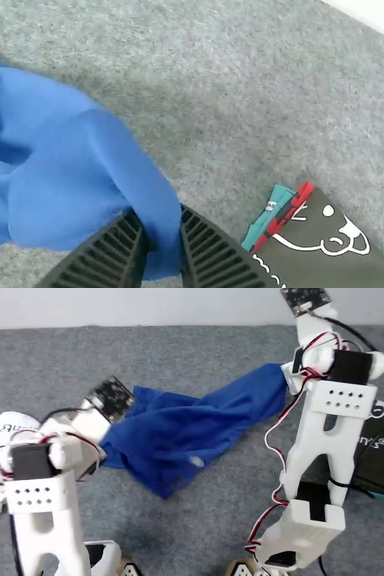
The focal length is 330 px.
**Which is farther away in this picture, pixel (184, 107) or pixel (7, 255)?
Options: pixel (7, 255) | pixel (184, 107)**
pixel (184, 107)

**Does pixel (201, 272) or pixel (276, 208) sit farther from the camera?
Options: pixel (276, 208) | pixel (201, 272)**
pixel (276, 208)

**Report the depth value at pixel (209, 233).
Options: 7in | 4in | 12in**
4in

